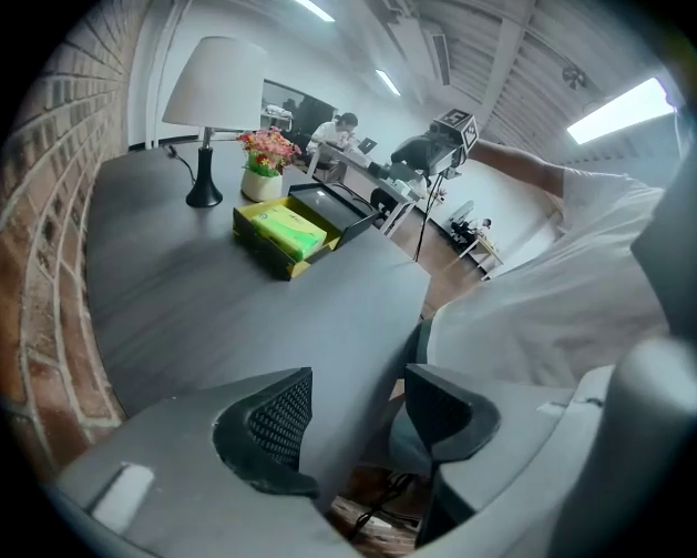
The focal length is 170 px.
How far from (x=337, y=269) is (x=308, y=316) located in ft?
0.489

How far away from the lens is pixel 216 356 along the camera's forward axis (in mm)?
184

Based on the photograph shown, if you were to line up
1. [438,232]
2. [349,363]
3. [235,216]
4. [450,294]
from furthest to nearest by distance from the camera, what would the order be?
[438,232] → [450,294] → [235,216] → [349,363]

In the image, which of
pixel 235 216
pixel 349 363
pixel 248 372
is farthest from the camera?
pixel 235 216

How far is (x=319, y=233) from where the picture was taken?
0.344 meters

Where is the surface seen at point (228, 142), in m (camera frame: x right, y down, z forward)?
(-0.609, -0.693, 0.600)

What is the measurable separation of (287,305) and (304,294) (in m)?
0.041

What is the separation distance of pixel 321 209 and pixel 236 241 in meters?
0.229

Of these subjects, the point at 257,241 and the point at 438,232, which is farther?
the point at 438,232

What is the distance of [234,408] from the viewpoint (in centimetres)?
4.0

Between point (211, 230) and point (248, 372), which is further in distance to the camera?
point (211, 230)

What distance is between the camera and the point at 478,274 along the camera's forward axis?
380.6 centimetres

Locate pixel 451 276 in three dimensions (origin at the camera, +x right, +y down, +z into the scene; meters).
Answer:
(1.915, -0.042, 2.812)

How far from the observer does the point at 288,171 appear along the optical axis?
0.639 meters

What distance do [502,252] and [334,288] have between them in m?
5.252

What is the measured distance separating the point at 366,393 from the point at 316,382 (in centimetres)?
8.8

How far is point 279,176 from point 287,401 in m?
0.519

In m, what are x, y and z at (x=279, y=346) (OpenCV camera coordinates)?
(-0.105, 0.104, 0.236)

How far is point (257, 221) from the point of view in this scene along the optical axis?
11.49 inches

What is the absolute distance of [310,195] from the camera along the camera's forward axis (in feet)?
1.471

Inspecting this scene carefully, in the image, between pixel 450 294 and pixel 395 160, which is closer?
pixel 395 160

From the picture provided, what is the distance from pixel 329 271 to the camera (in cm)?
38.3

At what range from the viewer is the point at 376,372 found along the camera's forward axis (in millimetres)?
278
